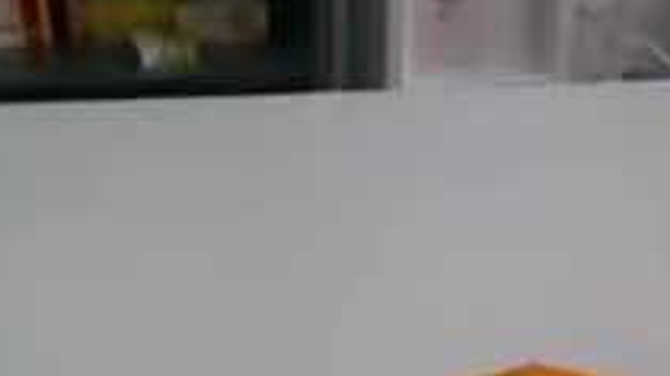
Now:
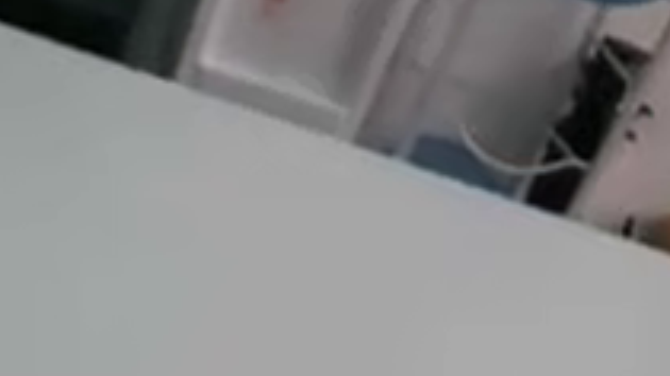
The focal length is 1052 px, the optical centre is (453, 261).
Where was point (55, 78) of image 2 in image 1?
[459, 116]
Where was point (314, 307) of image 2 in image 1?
out of view
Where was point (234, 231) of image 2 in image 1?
out of view
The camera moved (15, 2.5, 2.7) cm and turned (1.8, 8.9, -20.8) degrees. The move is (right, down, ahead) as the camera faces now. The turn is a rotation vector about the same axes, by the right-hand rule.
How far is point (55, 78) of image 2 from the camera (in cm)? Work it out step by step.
Match in image 1: (459, 116)
Lens distortion: small
Corrected for the turn = (459, 116) rotated by (-1.8, -8.9, 20.8) degrees = (344, 130)
Shift in x = 344 - 55 = 289 px
Pixels from centre = 344 - 453 = -109 px
Depth = (focal length × move right - pixels from centre × move ahead) / shift = (1052 × 15 - (-109) × 2.7) / 289 = (15780 - (-294.3)) / 289 = 16074.3 / 289 = 55.6 cm
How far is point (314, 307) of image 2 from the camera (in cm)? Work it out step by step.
Match in image 1: out of view, so can't triangulate
Estimated depth ≈ 48.0 cm
